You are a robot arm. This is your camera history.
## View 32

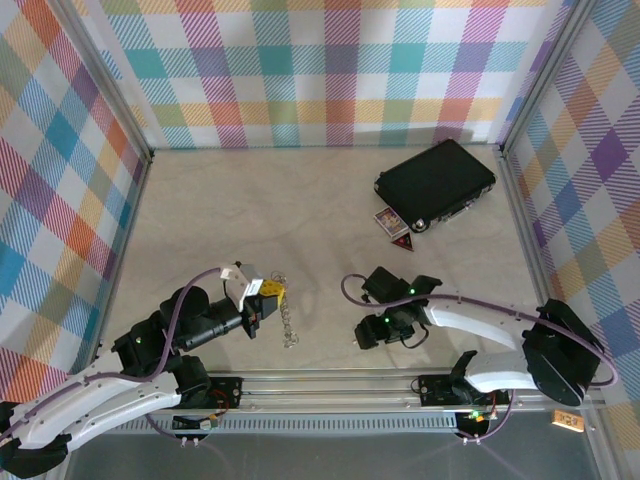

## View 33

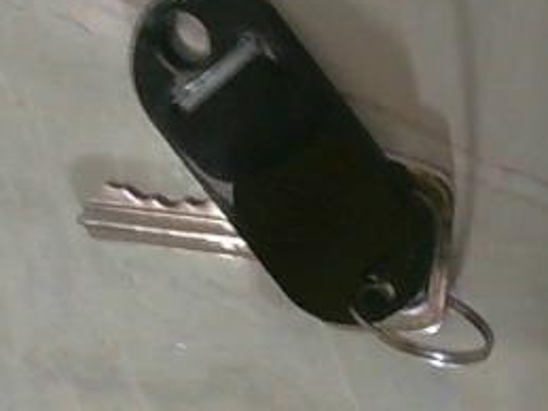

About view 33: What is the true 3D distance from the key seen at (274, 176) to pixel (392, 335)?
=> Looks like 27 millimeters.
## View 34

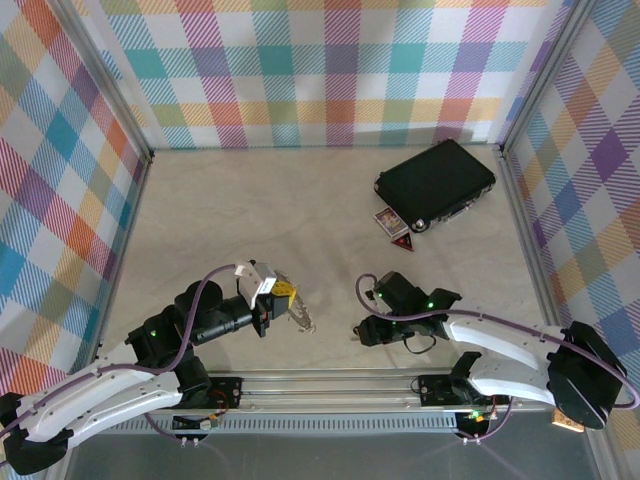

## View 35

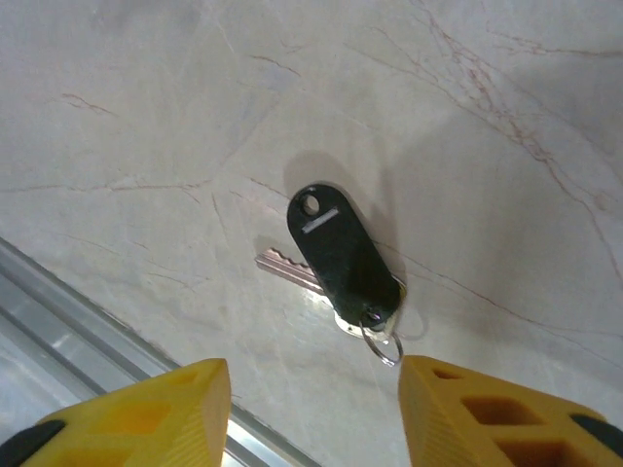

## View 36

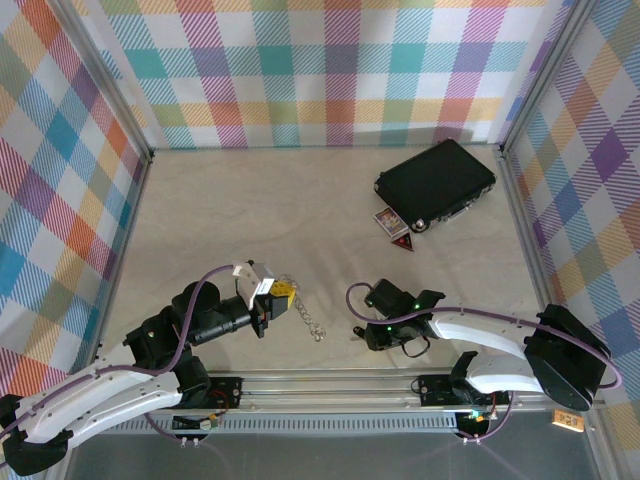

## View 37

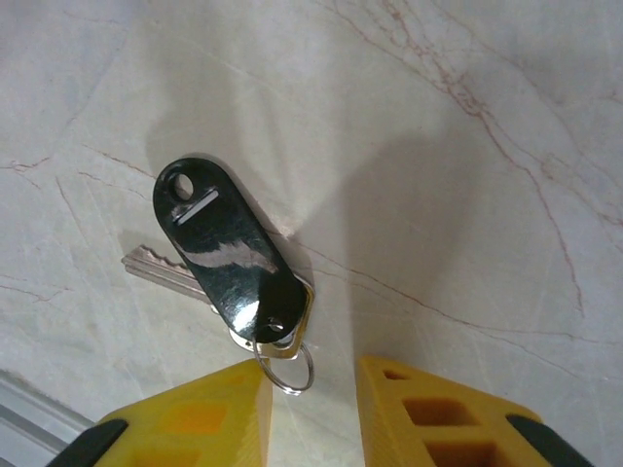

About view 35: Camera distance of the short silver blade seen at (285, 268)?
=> I'd say 133 millimeters.
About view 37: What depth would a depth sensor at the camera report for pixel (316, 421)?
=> Looks like 101 millimeters.
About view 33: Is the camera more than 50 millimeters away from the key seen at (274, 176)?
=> Yes
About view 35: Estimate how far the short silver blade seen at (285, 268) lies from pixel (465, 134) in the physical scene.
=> Somewhere around 70 millimeters.
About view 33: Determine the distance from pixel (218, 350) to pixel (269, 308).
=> 12 millimeters
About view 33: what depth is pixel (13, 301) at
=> 133 millimeters or so.
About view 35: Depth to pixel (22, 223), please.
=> Somewhere near 199 millimeters.
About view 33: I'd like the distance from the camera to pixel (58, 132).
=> 117 millimeters or so.
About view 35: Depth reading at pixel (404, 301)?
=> It's 117 millimeters away.
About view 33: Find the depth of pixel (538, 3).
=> Roughly 89 millimeters from the viewpoint.
